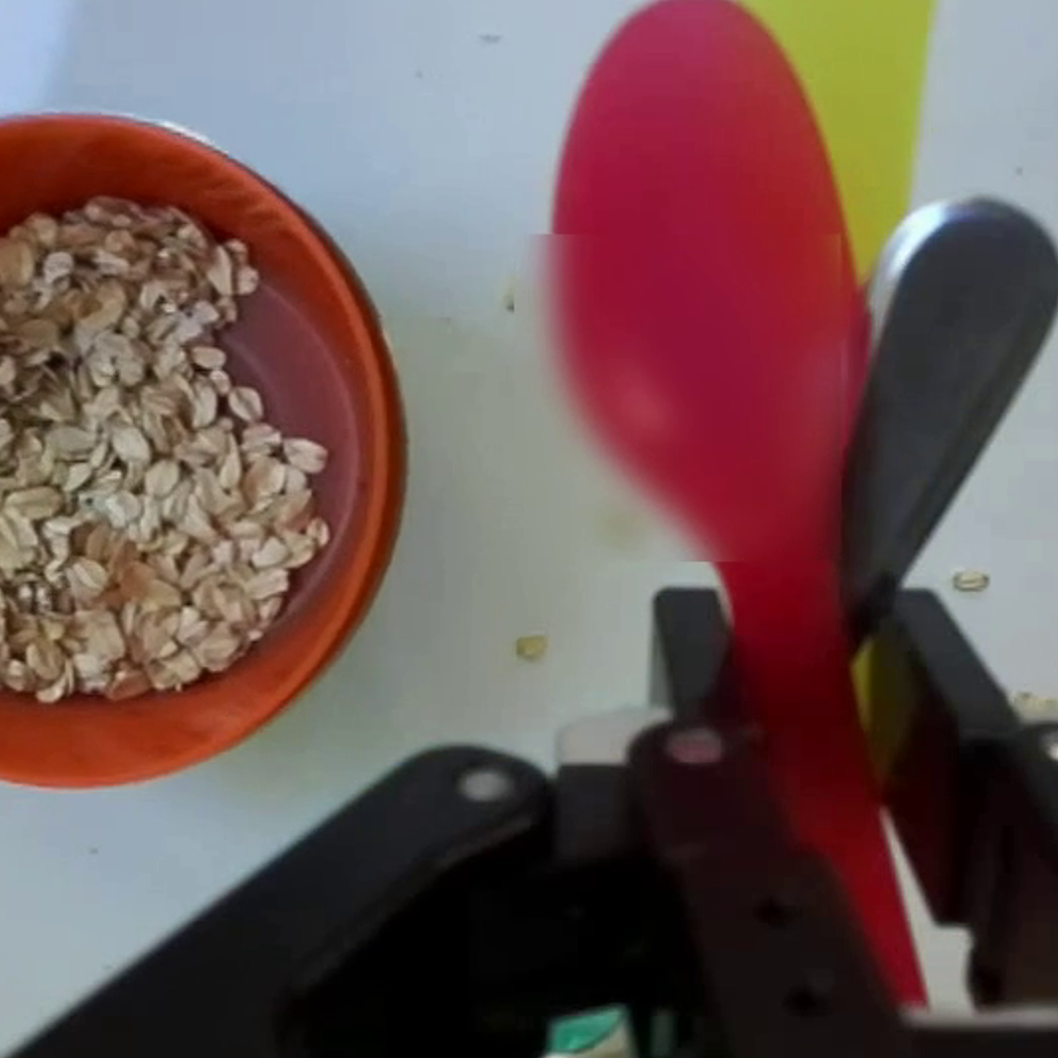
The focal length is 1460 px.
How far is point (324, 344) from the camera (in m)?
0.29
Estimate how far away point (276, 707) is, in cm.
26.1
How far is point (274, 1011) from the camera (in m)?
0.09
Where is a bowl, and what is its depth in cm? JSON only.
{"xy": [76, 445], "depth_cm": 29.5}
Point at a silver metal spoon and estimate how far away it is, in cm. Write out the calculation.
Location: (961, 346)
Edges: (843, 540), (1011, 204)
Size in the image = √((1011 - 843)² + (540 - 204)²) = 376 px
Actual size ≈ 4.1 cm
Distance = focal length × actual size / size in the image = 1460 × 4.1 / 376 = 15.9 cm
